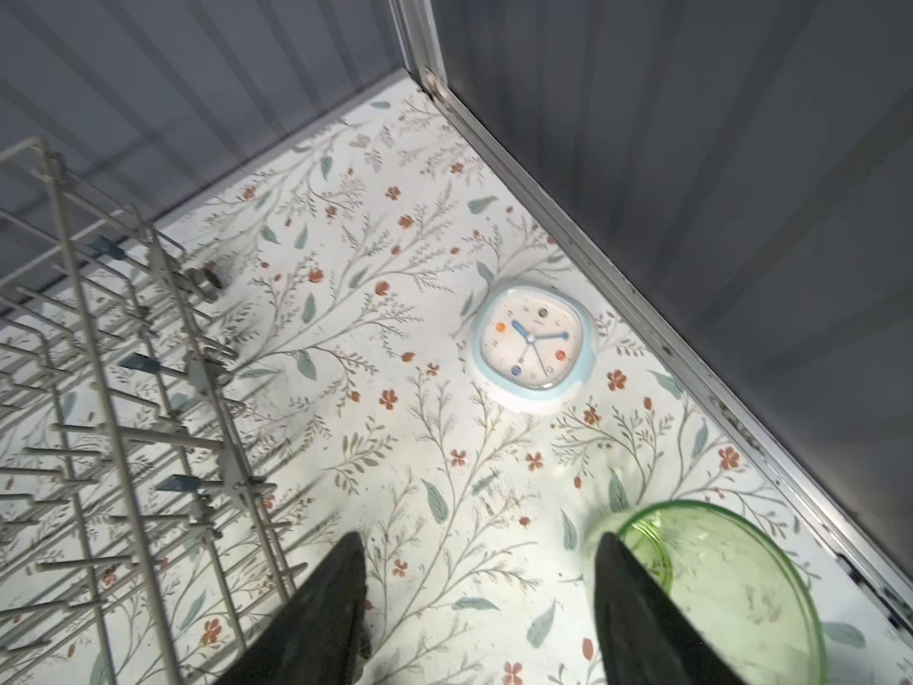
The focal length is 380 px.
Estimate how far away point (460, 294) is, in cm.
36.7
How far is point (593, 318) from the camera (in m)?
0.310
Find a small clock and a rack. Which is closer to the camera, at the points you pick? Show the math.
Small clock: at (532, 362), depth ≈ 30.7 cm
Rack: at (106, 483), depth ≈ 34.9 cm
Depths: 30.7 < 34.9
Closer: small clock
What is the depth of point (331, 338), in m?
0.368
